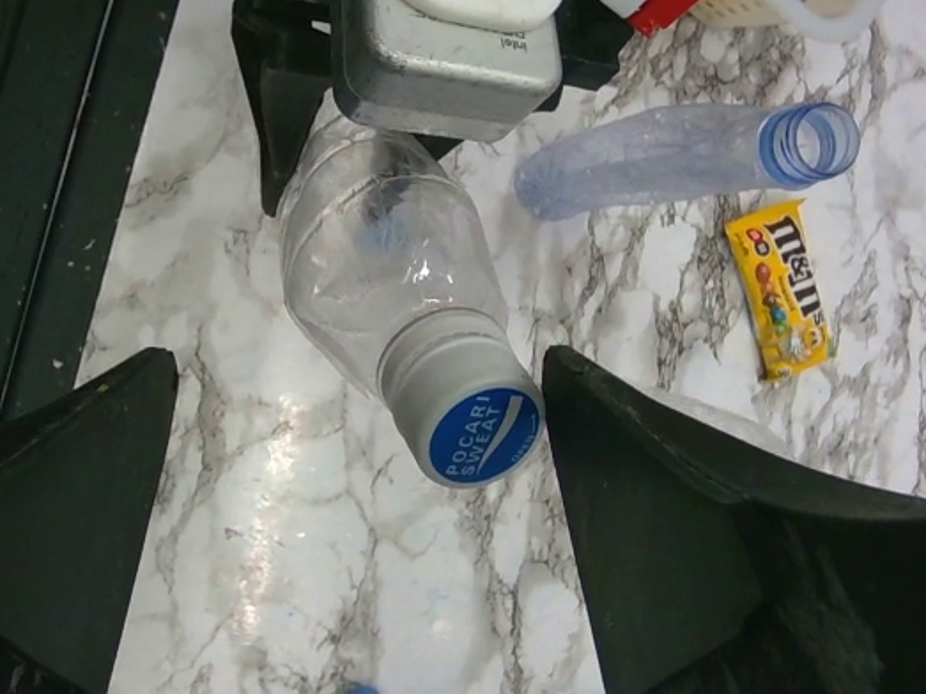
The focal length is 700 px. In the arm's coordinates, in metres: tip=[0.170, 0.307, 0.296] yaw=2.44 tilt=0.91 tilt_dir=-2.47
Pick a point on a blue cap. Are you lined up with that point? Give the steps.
Blue cap: pixel (471, 429)
Spot straight below the gripper: (328, 350)
Error right in the picture ≈ 0.020 m
Error up in the picture ≈ -0.012 m
Picture right, in the arm's axes = (cos(yaw), sin(yaw)) = (cos(2.44), sin(2.44)) = (-0.764, 0.645)
Picture up, in the arm's axes = (-sin(yaw), cos(yaw)) = (-0.645, -0.764)
Move = error right × picture right + error up × picture up = 0.020 × (-0.764, 0.645) + (-0.012) × (-0.645, -0.764) = (-0.008, 0.022) m
Goal = tip + move = (0.170, 0.307) + (-0.008, 0.022) = (0.162, 0.329) m
Length of the move = √((-0.008)² + 0.022²) = 0.023 m
Lined up (within 0.02 m)? 0.023 ≥ 0.02, so no
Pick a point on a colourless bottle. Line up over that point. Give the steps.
Colourless bottle: pixel (379, 262)
Spot straight below the gripper: (328, 350)
Error right in the picture ≈ 0.011 m
Error up in the picture ≈ 0.022 m
Picture right, in the arm's axes = (cos(yaw), sin(yaw)) = (cos(2.44), sin(2.44)) = (-0.764, 0.645)
Picture up, in the arm's axes = (-sin(yaw), cos(yaw)) = (-0.645, -0.764)
Move = error right × picture right + error up × picture up = 0.011 × (-0.764, 0.645) + 0.022 × (-0.645, -0.764) = (-0.023, -0.010) m
Goal = tip + move = (0.170, 0.307) + (-0.023, -0.010) = (0.147, 0.297) m
Length of the move = √((-0.023)² + (-0.010)²) = 0.025 m
Lined up before the move (within 0.02 m)? 0.025 ≥ 0.02, so no
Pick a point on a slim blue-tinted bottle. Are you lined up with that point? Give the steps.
Slim blue-tinted bottle: pixel (663, 160)
Spot straight below the gripper: (328, 350)
Error right in the picture ≈ 0.179 m
Error up in the picture ≈ 0.074 m
Picture right, in the arm's axes = (cos(yaw), sin(yaw)) = (cos(2.44), sin(2.44)) = (-0.764, 0.645)
Picture up, in the arm's axes = (-sin(yaw), cos(yaw)) = (-0.645, -0.764)
Move = error right × picture right + error up × picture up = 0.179 × (-0.764, 0.645) + 0.074 × (-0.645, -0.764) = (-0.184, 0.059) m
Goal = tip + move = (0.170, 0.307) + (-0.184, 0.059) = (-0.014, 0.366) m
Length of the move = √((-0.184)² + 0.059²) = 0.193 m
Lined up (within 0.02 m)? 0.193 ≥ 0.02, so no
